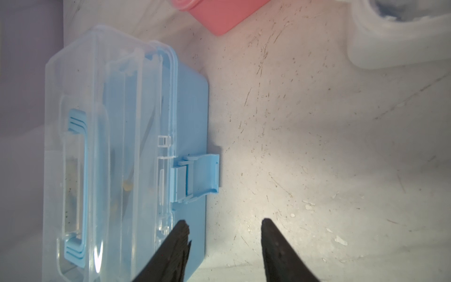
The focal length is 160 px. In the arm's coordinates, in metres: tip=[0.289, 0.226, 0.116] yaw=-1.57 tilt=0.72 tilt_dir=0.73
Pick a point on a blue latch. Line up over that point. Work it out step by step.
Blue latch: at (195, 177)
Spot straight below the gripper: (268, 189)
Offset right in the picture ≈ -0.074 m
Offset up in the picture ≈ 0.012 m
Picture right, in the arm's axes = (cos(yaw), sin(yaw)) = (cos(-1.57), sin(-1.57)) = (0.001, -1.000)
Picture up, in the arm's axes = (-sin(yaw), cos(yaw)) = (1.000, 0.001)
Move = offset right · picture right + offset up · picture up = -0.074 · (0.001, -1.000) + 0.012 · (1.000, 0.001) = (0.012, 0.074) m
Target = tip + move = (0.289, 0.226) + (0.012, 0.074) = (0.301, 0.300) m
Length of the move = √(0.012² + 0.074²) = 0.075 m
Lined up already (within 0.02 m)? 0.075 ≥ 0.02, so no
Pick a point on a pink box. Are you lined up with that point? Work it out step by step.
Pink box: at (219, 15)
Spot straight below the gripper: (268, 189)
Offset right in the picture ≈ -0.044 m
Offset up in the picture ≈ 0.186 m
Picture right, in the arm's axes = (cos(yaw), sin(yaw)) = (cos(-1.57), sin(-1.57)) = (0.001, -1.000)
Picture up, in the arm's axes = (-sin(yaw), cos(yaw)) = (1.000, 0.001)
Move = offset right · picture right + offset up · picture up = -0.044 · (0.001, -1.000) + 0.186 · (1.000, 0.001) = (0.186, 0.044) m
Target = tip + move = (0.289, 0.226) + (0.186, 0.044) = (0.475, 0.270) m
Length of the move = √(0.186² + 0.044²) = 0.191 m
Lined up (within 0.02 m)? 0.191 ≥ 0.02, so no
